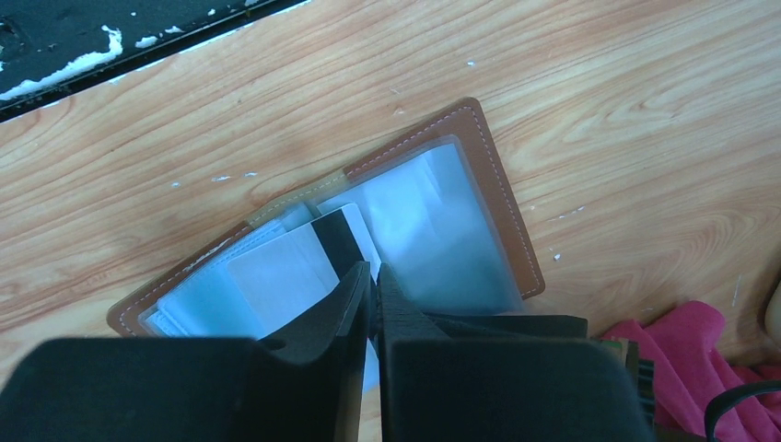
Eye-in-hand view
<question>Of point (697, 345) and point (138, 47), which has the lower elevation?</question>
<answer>point (138, 47)</answer>
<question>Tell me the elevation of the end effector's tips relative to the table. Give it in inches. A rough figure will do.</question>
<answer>1</answer>
